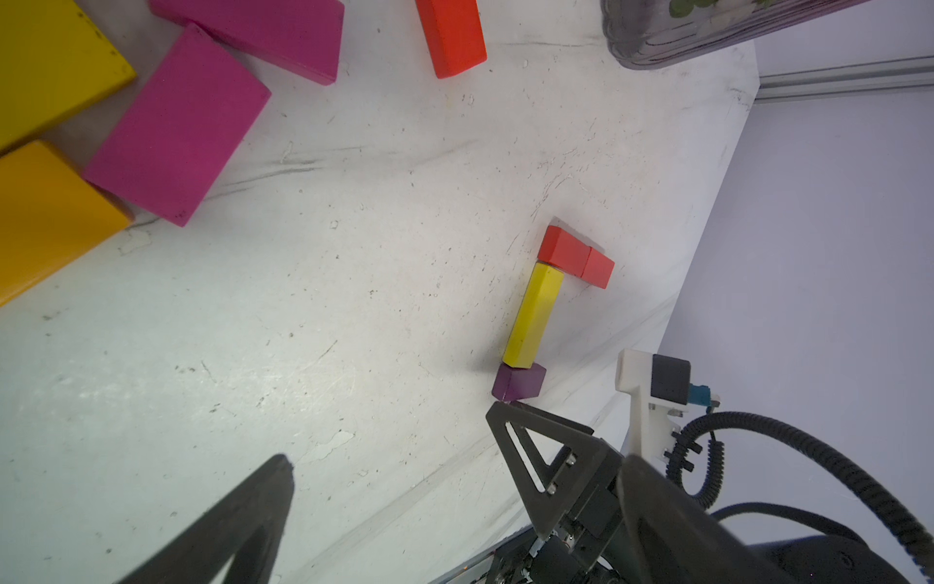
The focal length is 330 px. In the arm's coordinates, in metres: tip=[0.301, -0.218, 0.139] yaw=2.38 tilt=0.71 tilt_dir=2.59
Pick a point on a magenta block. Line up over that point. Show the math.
Magenta block: at (176, 127)
Where the gripper would land: (321, 328)
Offset right in the image ≈ -0.044 m
Offset up in the image ≈ 0.091 m
Image right, in the arm's axes = (cos(yaw), sin(yaw)) = (cos(2.38), sin(2.38)) = (-0.724, 0.690)
Image up, in the arm's axes = (-sin(yaw), cos(yaw)) = (-0.690, -0.724)
Move = offset right · image right + offset up · image up = -0.044 · (-0.724, 0.690) + 0.091 · (-0.690, -0.724) = (-0.031, -0.096) m
New position = tip + move = (0.301, -0.218) + (-0.031, -0.096) = (0.270, -0.314) m
Length of the move = √((-0.031)² + (-0.096)²) = 0.101 m
Lined up already (within 0.02 m)? 0.101 ≥ 0.02, so no
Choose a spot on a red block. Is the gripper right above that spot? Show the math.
Red block: at (575, 256)
Where the gripper would land: (321, 328)
Offset right in the image ≈ 0.222 m
Offset up in the image ≈ 0.006 m
Image right, in the arm's axes = (cos(yaw), sin(yaw)) = (cos(2.38), sin(2.38)) = (-0.724, 0.690)
Image up, in the arm's axes = (-sin(yaw), cos(yaw)) = (-0.690, -0.724)
Move = offset right · image right + offset up · image up = 0.222 · (-0.724, 0.690) + 0.006 · (-0.690, -0.724) = (-0.165, 0.149) m
New position = tip + move = (0.301, -0.218) + (-0.165, 0.149) = (0.136, -0.069) m
Length of the move = √((-0.165)² + 0.149²) = 0.222 m
Lined up (within 0.02 m)? 0.222 ≥ 0.02, so no
